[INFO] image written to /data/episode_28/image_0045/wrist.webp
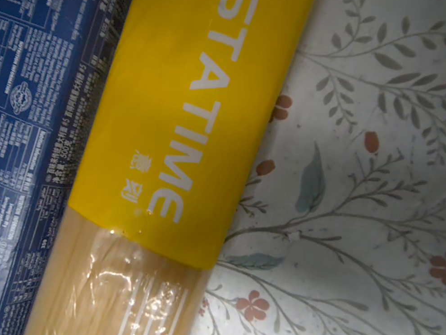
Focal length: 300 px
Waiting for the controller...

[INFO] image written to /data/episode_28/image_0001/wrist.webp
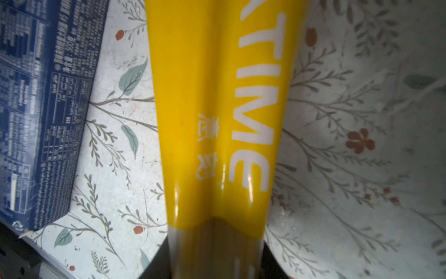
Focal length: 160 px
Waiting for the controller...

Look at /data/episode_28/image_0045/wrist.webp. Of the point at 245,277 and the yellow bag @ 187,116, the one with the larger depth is the point at 245,277.
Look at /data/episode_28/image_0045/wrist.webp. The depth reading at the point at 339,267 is 15.2 centimetres.
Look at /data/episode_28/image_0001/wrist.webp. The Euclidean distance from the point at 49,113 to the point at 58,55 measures 3.8 centimetres.
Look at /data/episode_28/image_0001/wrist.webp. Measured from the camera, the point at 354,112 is 8.9 centimetres away.
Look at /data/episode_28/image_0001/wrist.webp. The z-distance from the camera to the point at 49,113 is 10.8 centimetres.
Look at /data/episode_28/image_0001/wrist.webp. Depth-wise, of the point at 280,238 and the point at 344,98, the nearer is the point at 344,98.
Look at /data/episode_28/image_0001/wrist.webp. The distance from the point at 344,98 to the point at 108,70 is 16.2 centimetres.
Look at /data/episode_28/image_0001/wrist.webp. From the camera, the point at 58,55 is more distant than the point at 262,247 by 3.3 centimetres.
